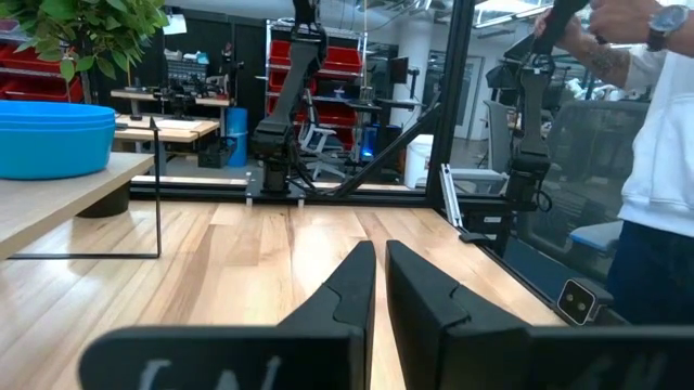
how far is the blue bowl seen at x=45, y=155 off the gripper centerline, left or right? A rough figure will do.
0.28 meters to the left.
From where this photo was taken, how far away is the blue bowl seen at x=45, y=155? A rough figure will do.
0.30 meters.
